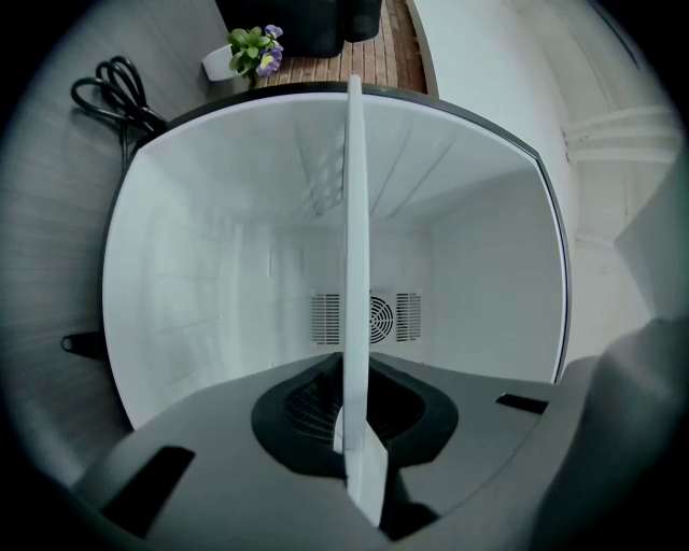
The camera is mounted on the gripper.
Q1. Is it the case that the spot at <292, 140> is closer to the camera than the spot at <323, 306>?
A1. Yes

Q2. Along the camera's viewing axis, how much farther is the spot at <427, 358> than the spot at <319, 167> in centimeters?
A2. 12.4

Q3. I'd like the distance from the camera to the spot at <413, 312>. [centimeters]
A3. 27.7

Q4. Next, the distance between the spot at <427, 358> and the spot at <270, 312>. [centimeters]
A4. 30.1

